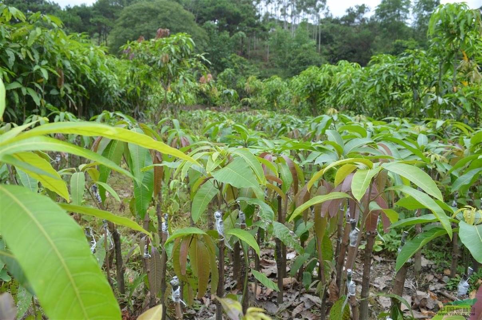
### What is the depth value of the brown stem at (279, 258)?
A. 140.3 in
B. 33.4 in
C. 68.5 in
B. 33.4 in

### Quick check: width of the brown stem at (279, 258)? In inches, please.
0.5 in

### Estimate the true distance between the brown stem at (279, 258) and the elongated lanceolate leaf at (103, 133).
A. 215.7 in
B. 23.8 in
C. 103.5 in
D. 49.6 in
B. 23.8 in

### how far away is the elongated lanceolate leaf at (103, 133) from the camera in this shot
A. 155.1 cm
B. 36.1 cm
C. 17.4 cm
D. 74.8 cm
B. 36.1 cm

